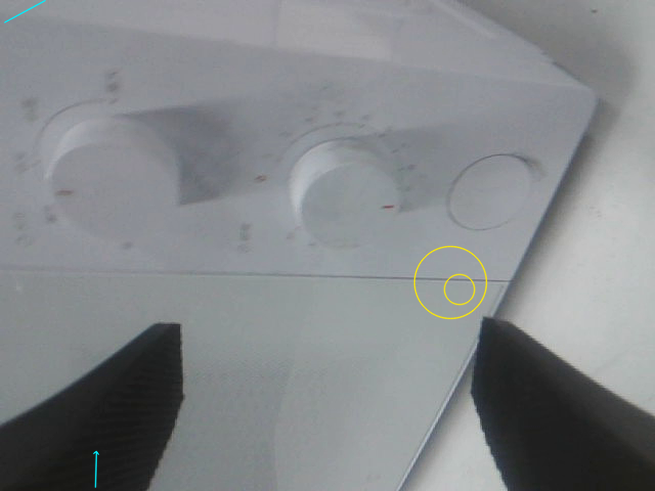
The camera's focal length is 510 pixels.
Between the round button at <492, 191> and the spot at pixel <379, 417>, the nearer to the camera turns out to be the round button at <492, 191>.
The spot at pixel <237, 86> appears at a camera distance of 16 cm.
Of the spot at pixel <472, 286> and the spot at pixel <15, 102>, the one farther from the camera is the spot at pixel <472, 286>.
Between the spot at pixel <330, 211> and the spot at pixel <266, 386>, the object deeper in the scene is the spot at pixel <266, 386>.
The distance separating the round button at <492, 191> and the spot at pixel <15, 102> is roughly 17 cm.
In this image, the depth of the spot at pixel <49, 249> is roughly 18 cm.
